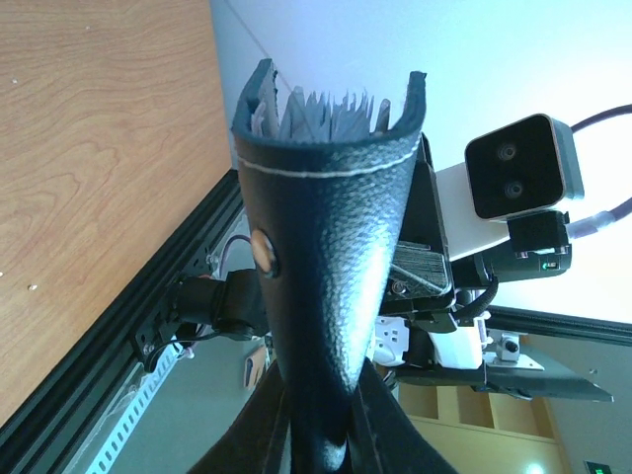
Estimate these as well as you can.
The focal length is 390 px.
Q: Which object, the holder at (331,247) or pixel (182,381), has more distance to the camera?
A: pixel (182,381)
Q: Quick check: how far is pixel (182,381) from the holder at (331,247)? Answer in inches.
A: approximately 24.2 in
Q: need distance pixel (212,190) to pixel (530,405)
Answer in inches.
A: approximately 163.6 in
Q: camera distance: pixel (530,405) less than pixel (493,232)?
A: no
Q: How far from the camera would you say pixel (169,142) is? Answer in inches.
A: approximately 19.4 in
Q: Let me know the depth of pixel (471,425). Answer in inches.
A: approximately 141.9 in
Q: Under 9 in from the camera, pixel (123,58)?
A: no
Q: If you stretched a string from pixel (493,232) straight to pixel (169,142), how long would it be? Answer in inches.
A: approximately 16.6 in
